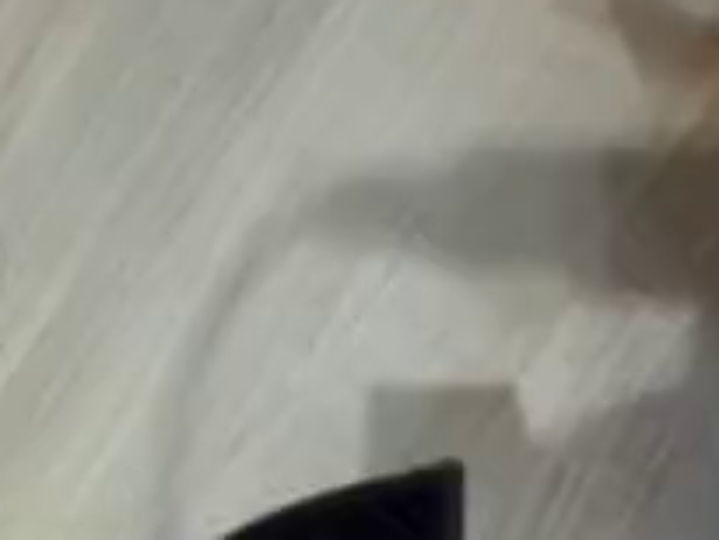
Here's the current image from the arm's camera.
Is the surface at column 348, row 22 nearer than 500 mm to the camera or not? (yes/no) Yes.
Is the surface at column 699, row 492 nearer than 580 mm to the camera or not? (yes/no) Yes.
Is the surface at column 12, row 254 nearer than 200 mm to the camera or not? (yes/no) No.
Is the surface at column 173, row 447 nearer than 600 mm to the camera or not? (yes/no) Yes.
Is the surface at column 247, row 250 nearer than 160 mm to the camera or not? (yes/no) No.
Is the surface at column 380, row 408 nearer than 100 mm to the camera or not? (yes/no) No.
